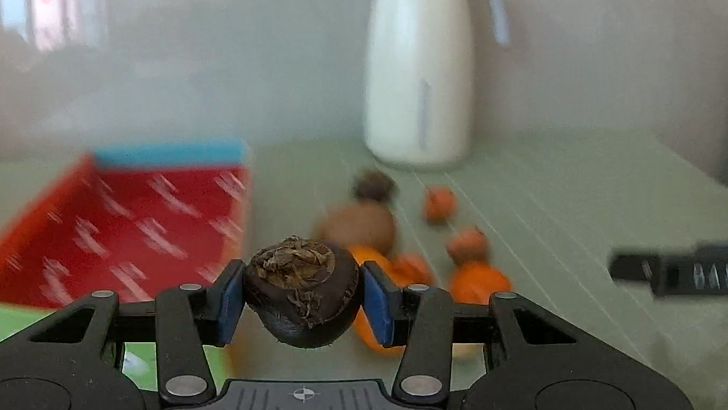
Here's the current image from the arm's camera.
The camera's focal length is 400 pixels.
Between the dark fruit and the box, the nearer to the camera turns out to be the dark fruit.
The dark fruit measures 3.6 cm across.
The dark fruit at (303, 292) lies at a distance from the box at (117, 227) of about 28.4 cm.
